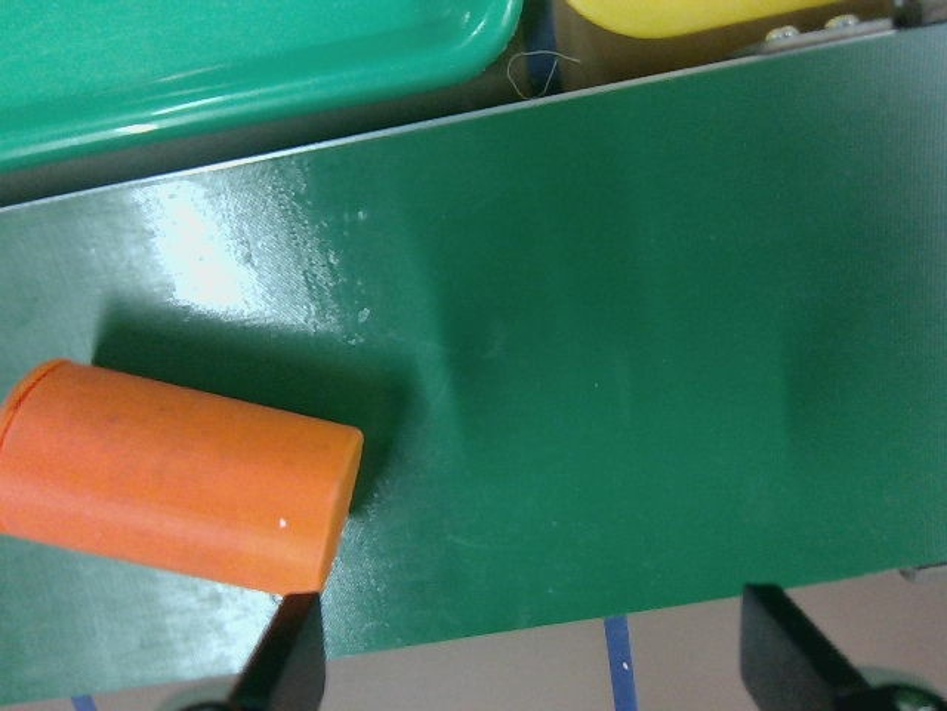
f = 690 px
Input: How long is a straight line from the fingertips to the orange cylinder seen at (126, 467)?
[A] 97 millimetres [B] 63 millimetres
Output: A
